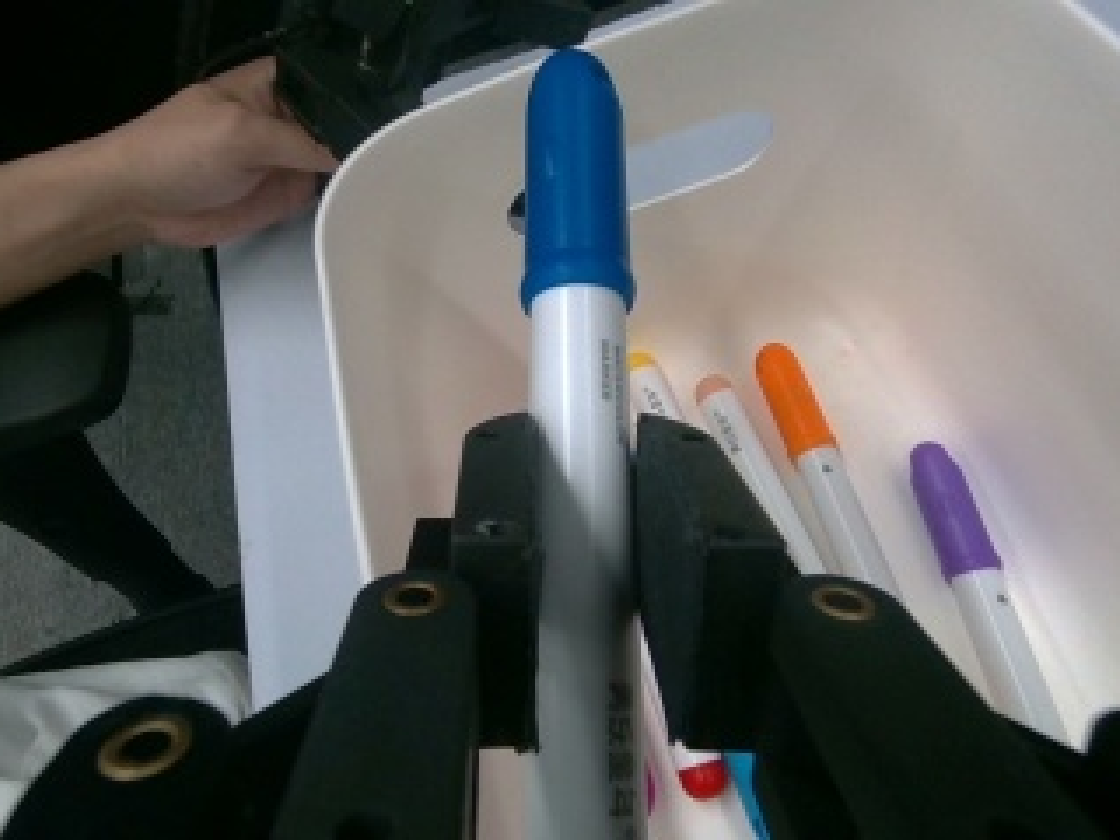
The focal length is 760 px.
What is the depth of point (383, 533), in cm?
15.1
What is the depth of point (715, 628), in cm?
7.4
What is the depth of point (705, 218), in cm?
25.0
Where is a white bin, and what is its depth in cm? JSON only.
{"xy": [978, 229], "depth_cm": 21.8}
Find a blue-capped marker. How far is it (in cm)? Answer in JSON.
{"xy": [575, 145], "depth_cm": 11.8}
